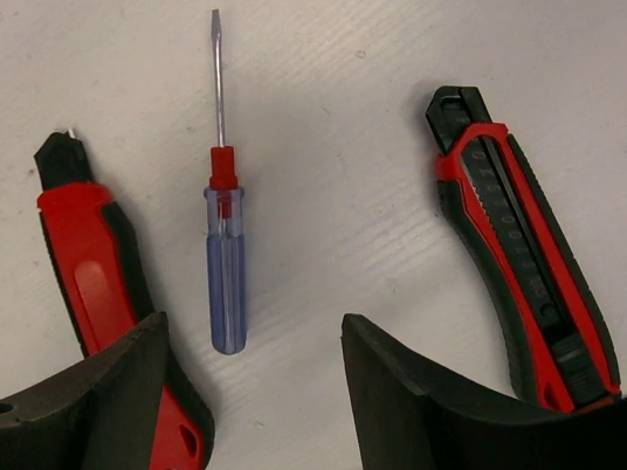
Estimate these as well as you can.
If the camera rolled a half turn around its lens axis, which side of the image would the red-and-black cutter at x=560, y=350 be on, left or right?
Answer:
left
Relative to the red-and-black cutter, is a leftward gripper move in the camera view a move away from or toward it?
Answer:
away from
